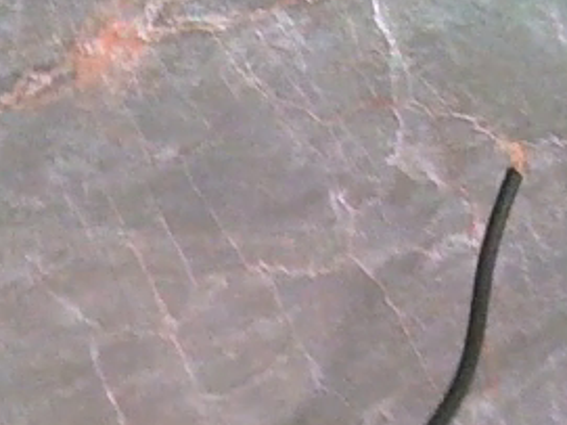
The nearer to the camera, of the spot at <24, 348> and the spot at <436, 97>, is the spot at <24, 348>.
Of the spot at <316, 294> and the spot at <5, 199>, the one with the larger depth is the spot at <316, 294>.
From the lens, the spot at <93, 338> is about 13.4 cm away.
